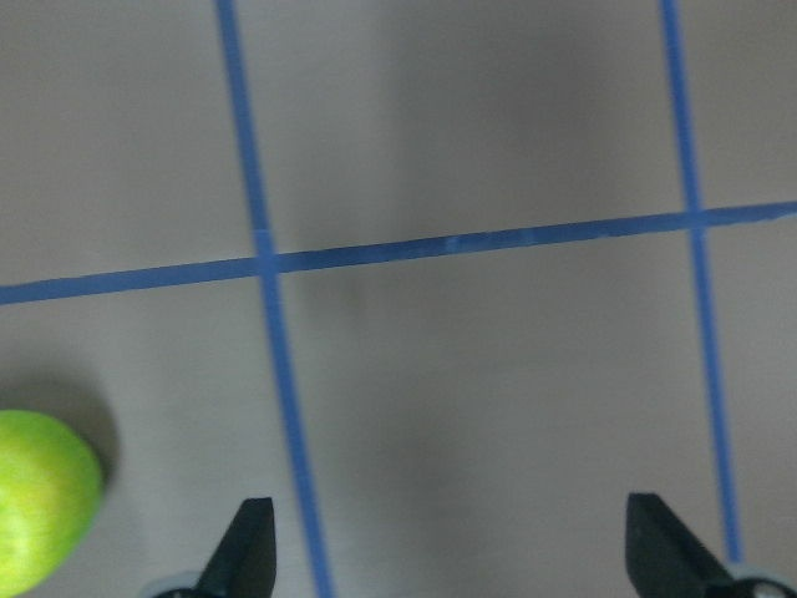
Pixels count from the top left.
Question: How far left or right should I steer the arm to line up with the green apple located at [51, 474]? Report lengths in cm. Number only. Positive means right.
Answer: -17.7

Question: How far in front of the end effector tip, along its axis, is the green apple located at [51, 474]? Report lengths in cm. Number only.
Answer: 10.4

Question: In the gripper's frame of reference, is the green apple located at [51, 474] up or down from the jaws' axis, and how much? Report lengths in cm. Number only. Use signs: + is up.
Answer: -3.5

